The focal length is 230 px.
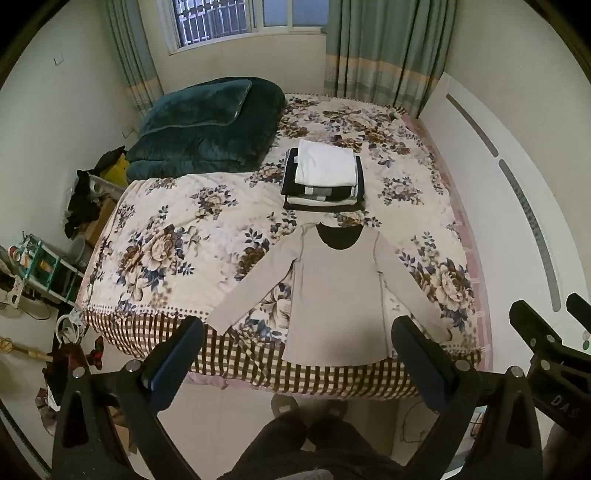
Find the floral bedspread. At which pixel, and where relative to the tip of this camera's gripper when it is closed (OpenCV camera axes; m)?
(185, 236), offset (-0.435, -0.076, 0.658)

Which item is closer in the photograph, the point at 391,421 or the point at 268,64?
the point at 391,421

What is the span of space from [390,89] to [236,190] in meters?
1.401

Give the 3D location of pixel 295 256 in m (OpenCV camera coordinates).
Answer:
(-0.012, 0.031, 0.765)

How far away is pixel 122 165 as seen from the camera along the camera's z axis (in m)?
1.298

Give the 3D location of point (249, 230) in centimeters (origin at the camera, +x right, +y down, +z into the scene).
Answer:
(-18.1, -6.2, 80.6)

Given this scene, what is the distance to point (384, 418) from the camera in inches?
37.84

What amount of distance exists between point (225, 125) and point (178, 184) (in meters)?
0.352

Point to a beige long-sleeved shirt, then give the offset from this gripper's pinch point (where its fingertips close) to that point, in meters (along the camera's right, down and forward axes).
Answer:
(338, 295), offset (0.123, 0.116, 0.561)

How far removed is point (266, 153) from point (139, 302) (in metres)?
0.847

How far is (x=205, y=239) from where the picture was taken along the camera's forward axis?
0.784 meters

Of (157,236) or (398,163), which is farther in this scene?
(398,163)

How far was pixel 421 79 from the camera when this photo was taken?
1130 mm

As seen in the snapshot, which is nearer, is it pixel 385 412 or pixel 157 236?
pixel 157 236

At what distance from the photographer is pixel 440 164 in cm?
102.3

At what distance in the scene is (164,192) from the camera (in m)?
0.903

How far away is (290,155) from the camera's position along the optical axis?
766mm

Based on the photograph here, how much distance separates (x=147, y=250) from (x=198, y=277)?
28.2 centimetres

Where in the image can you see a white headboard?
(499,207)

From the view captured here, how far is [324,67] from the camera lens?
1283 millimetres

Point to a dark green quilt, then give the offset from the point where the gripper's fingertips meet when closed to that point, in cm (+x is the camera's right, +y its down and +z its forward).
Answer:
(207, 126), offset (-44.6, -62.6, 79.3)
